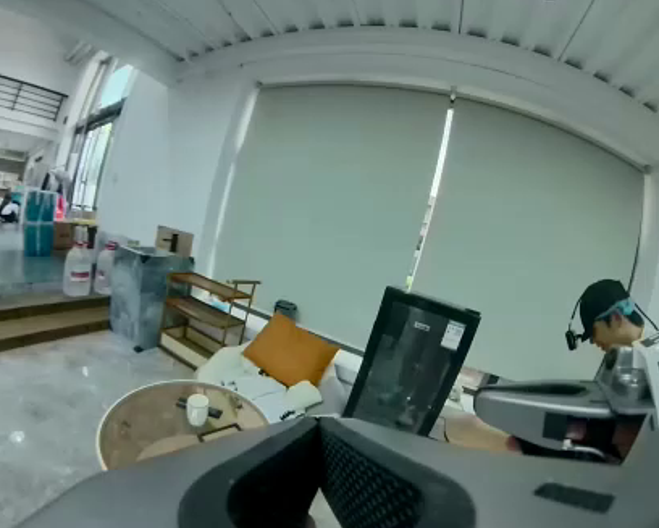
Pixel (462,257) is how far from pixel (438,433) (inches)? 44.8 in
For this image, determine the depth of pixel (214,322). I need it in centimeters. 158.9 cm
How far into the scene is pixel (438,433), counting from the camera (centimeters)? 106.6 cm
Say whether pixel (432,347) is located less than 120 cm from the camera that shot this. yes
